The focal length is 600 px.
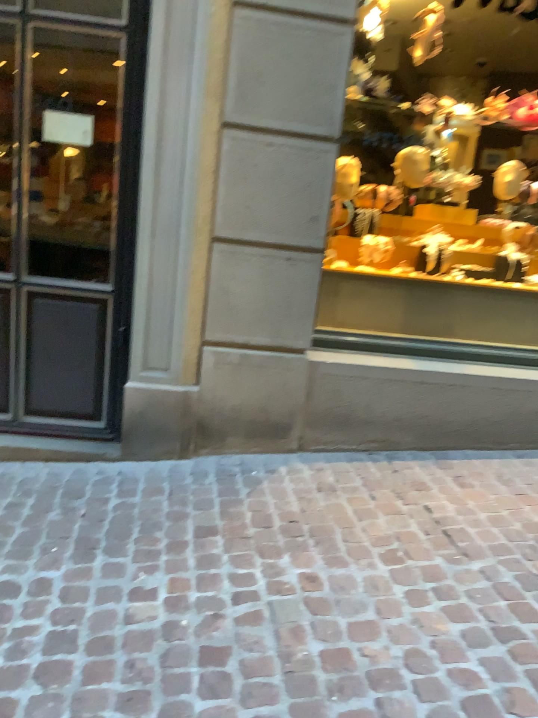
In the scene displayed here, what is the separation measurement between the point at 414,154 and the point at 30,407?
2.38 m

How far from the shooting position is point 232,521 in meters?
2.31

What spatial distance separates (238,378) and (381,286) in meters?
0.94

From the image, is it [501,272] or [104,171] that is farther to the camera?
[501,272]

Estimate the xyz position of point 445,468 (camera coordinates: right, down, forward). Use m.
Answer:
(0.84, 0.55, 2.83)

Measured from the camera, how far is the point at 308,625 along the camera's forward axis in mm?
1747

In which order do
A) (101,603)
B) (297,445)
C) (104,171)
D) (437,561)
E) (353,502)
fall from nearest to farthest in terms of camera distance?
1. (101,603)
2. (437,561)
3. (353,502)
4. (104,171)
5. (297,445)

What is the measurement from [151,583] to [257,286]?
1.39 meters

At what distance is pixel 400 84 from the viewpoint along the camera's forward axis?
314cm

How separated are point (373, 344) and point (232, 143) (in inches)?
47.6

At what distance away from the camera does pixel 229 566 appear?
2.02m

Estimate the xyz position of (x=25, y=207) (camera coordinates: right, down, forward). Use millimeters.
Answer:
(-1098, -649, 2703)

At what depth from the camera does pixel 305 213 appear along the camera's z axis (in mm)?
2703

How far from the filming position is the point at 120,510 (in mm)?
2365

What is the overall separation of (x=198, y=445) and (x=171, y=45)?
5.80 feet

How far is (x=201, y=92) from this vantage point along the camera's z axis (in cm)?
252

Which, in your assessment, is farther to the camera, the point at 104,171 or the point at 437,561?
the point at 104,171

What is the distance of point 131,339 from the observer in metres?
2.74

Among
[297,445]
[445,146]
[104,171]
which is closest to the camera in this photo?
[104,171]

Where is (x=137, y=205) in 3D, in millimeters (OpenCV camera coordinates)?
(-577, -646, 2641)

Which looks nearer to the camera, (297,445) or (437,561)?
(437,561)

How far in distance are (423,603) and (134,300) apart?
171cm

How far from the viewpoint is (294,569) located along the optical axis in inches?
79.3
